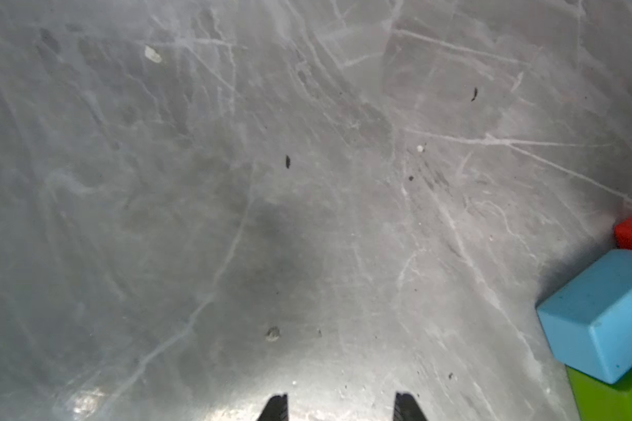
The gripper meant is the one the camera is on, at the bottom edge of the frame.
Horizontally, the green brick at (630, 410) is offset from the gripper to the right.
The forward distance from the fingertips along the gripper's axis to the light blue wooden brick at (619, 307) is 51 millimeters.
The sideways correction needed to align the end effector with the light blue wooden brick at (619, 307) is 112 millimeters to the right.
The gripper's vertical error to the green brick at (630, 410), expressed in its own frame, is 48 millimeters down.
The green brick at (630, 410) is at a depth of 147 millimeters.
